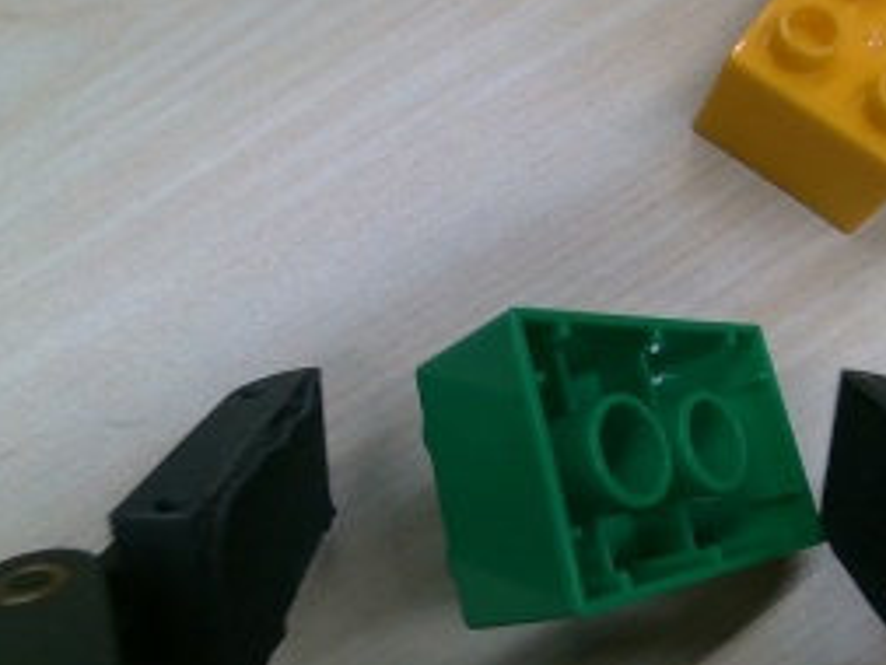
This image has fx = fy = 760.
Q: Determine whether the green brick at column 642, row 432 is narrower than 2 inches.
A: Yes
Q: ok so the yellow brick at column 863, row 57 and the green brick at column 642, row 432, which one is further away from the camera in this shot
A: The yellow brick, it's more distant.
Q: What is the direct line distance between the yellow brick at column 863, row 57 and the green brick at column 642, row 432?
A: Straight line: 7.1 centimetres.
